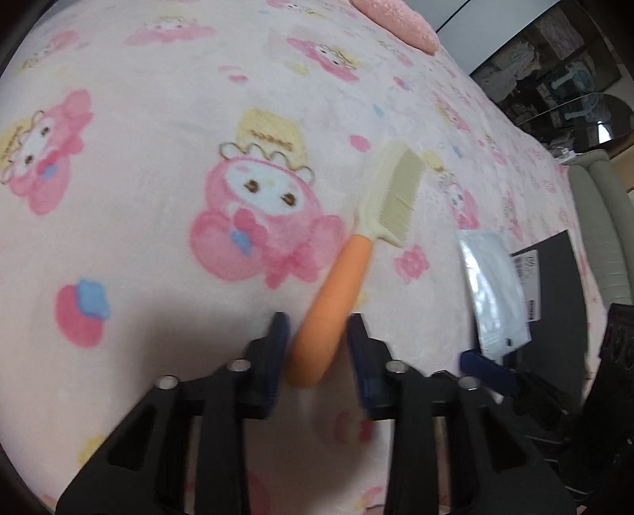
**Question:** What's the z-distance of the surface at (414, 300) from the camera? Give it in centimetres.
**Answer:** 14.3 cm

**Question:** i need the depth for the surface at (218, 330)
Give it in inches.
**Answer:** 3.5 in

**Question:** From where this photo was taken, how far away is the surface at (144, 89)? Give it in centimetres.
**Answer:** 9.6 cm

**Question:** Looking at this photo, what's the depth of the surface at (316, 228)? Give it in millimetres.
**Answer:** 123 mm

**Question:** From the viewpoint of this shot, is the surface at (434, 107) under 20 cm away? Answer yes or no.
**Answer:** no

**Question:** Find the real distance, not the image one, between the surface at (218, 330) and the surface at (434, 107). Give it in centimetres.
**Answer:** 36.9 cm

